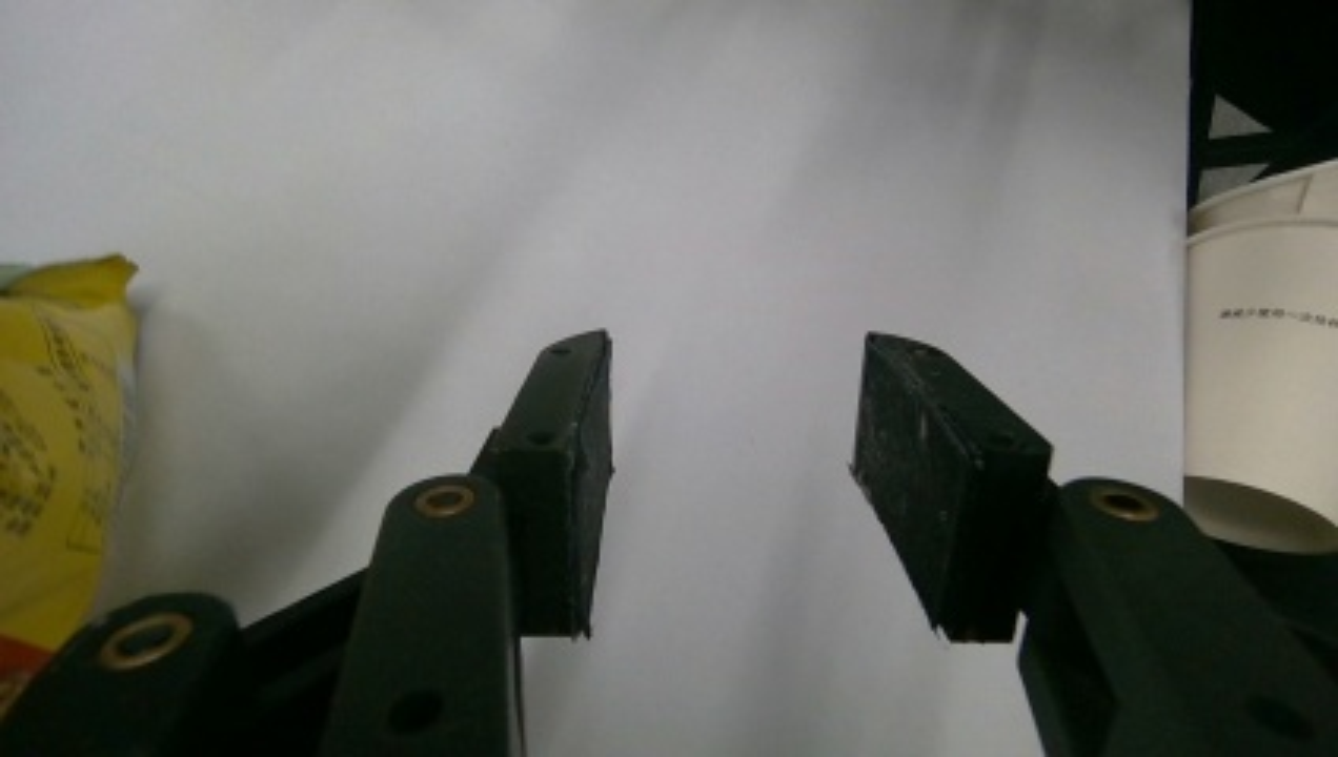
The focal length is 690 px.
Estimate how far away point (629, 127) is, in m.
0.20
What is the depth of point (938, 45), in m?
0.25
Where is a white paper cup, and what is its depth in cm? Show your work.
Location: (1260, 298)
Endpoints: (1262, 222), (1262, 547)
Size in the image = 547 - 222 = 325 px
Real size ~ 11.1 cm
Depth = focal length * real size / size in the image = 690 * 11.1 / 325 = 23.6 cm
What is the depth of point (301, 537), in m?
0.14
